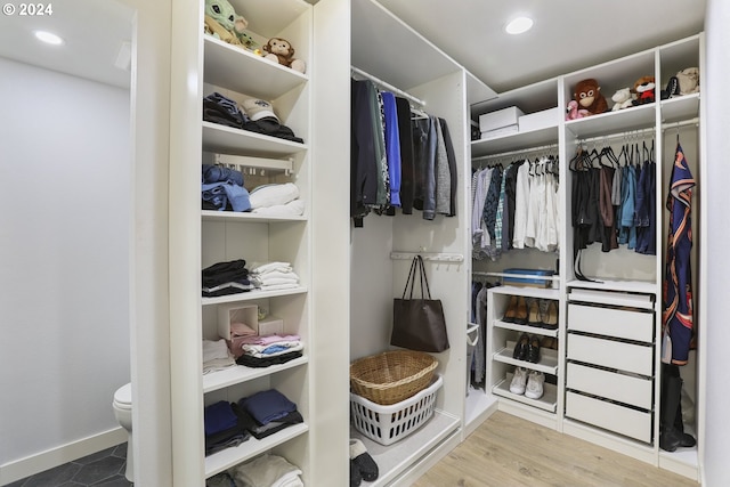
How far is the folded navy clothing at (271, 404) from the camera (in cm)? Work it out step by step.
Edges: (238, 402), (297, 410)
Real size ≈ 26.6 cm
Size in the image = sqrt((297 - 238)^2 + (410 - 402)^2) = 60 px
Focal length ≈ 350 px
Depth = focal length * real size / size in the image = 350 * 26.6 / 60 = 155.2 cm
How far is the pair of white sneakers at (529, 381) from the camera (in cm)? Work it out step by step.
Edges: (509, 384), (544, 391)
Real size ≈ 26.2 cm
Size in the image = sqrt((544 - 509)^2 + (391 - 384)^2) = 36 px
Depth = focal length * real size / size in the image = 350 * 26.2 / 36 = 254.7 cm
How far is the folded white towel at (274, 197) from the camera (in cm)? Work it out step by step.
Edges: (249, 199), (299, 191)
Real size ≈ 21.9 cm
Size in the image = sqrt((299 - 249)^2 + (199 - 191)^2) = 51 px
Depth = focal length * real size / size in the image = 350 * 21.9 / 51 = 150.3 cm
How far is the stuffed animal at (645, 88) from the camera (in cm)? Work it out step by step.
Edges: (643, 76), (643, 104)
Real size ≈ 16.9 cm
Size in the image = 104 - 76 = 28 px
Depth = focal length * real size / size in the image = 350 * 16.9 / 28 = 211.2 cm
